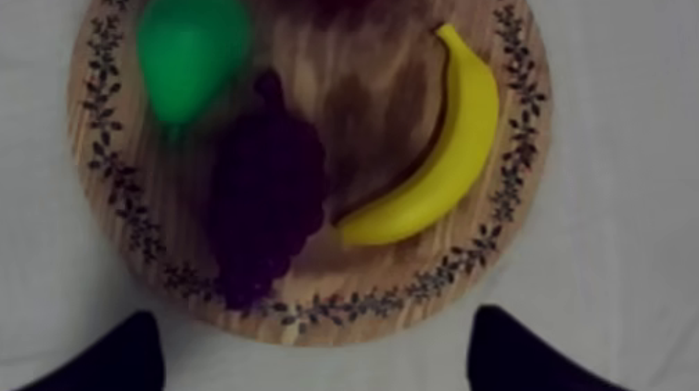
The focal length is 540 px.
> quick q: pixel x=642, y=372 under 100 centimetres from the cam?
yes
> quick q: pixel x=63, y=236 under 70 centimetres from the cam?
yes
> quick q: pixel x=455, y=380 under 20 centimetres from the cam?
no
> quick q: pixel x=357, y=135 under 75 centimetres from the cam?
yes
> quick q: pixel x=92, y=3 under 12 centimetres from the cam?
no
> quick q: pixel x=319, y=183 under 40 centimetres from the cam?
yes
